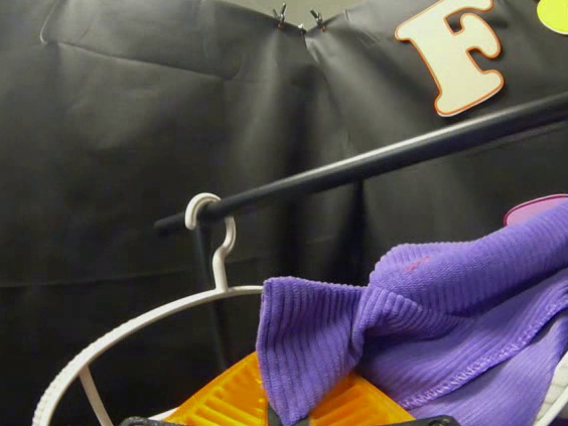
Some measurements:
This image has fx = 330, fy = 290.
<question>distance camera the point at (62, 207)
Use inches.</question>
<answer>12</answer>
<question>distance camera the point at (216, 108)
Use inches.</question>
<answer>20</answer>
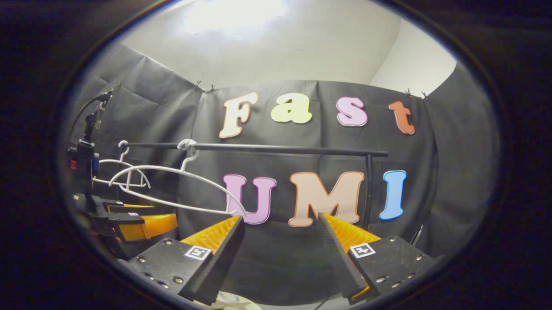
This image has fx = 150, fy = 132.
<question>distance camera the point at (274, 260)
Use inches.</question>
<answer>21</answer>
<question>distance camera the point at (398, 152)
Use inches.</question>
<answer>22</answer>
